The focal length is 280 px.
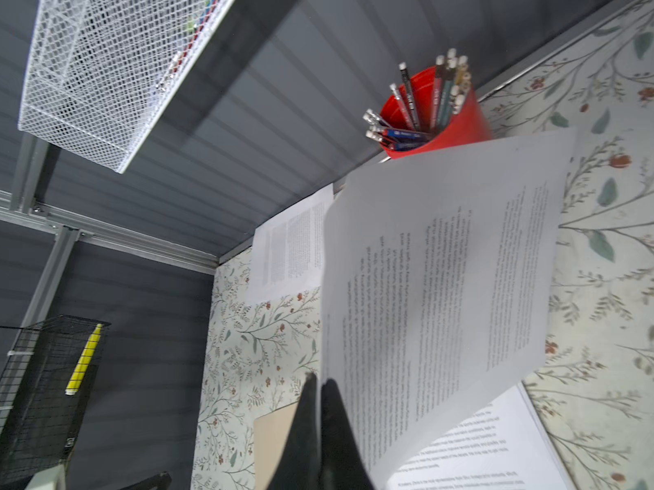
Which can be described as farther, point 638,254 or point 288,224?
point 288,224

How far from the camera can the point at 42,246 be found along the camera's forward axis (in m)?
0.619

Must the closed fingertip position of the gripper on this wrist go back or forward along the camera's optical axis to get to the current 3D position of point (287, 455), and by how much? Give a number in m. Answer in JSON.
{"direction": "back", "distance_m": 0.032}

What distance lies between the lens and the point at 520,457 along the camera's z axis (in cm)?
28.8

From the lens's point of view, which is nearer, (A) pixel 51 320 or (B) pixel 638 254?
(B) pixel 638 254

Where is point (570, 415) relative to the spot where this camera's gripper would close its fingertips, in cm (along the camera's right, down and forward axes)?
(23.9, 10.6, 17.9)

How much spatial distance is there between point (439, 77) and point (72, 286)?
845mm

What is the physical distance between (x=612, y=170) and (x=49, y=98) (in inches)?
23.93

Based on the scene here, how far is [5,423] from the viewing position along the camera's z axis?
49.5 centimetres

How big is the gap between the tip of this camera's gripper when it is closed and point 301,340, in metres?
0.468

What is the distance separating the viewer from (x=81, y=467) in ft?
1.859

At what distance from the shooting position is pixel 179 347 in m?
0.775

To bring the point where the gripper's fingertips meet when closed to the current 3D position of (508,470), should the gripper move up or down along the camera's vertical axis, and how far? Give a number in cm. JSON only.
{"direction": "down", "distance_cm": 16.9}

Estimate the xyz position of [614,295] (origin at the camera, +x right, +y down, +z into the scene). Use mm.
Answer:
(282, 46, 276)

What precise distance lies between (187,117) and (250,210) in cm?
27.8

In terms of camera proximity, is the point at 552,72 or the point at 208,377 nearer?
the point at 552,72

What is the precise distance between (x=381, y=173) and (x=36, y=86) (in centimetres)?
37.9

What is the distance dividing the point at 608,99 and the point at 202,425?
93.4 centimetres

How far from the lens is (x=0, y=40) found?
0.335m

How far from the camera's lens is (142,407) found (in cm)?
67.2

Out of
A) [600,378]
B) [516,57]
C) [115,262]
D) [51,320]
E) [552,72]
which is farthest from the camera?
[115,262]

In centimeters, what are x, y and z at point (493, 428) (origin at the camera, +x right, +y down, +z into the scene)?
(18.2, 18.8, 30.9)

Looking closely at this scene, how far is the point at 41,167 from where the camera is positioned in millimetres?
523

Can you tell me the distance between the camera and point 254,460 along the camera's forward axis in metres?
0.536

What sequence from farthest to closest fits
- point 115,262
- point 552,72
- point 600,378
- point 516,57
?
point 115,262, point 516,57, point 552,72, point 600,378

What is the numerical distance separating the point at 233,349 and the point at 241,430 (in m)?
0.169

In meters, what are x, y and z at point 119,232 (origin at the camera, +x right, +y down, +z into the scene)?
(-0.555, -0.032, 0.724)
